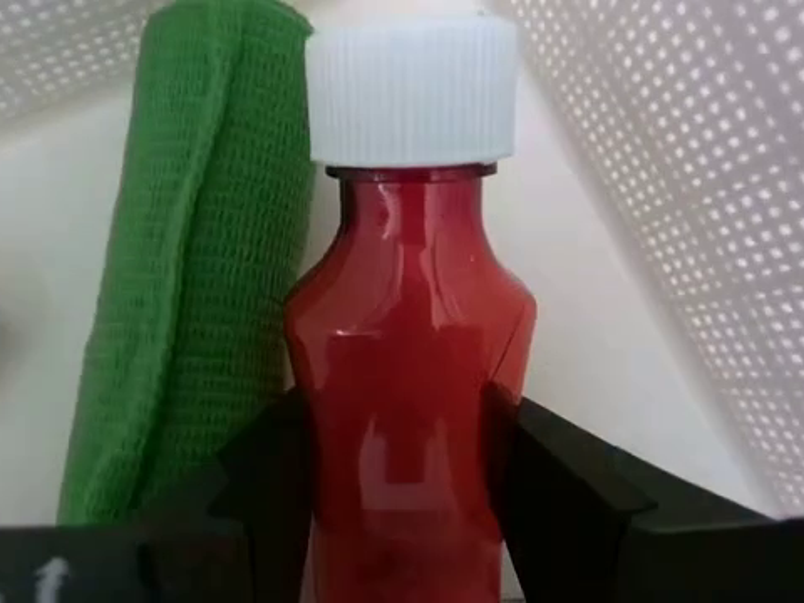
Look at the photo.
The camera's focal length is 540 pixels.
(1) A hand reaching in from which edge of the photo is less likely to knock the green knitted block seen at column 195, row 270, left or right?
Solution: right
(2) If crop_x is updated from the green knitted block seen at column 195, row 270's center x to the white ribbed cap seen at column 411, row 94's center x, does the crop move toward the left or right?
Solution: right
